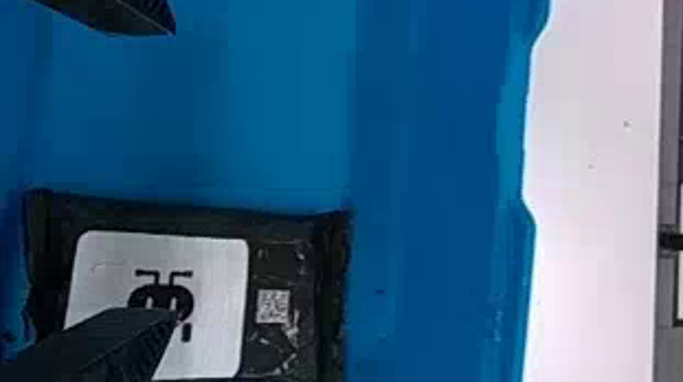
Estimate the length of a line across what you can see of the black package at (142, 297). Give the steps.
Actual size ≈ 12.9 cm
Edges: (32, 289), (340, 312)
Size in the image = √((340 − 32)² + (312 − 289)²) = 309 px
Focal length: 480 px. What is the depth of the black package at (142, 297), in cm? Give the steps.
Depth = focal length × actual size / size in the image = 480 × 12.9 / 309 = 20.0 cm
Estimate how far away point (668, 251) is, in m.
1.420
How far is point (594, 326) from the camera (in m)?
0.316
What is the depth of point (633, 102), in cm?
33.6
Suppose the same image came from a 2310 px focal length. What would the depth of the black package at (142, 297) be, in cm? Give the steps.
Depth = focal length × actual size / size in the image = 2310 × 12.9 / 309 = 96.4 cm
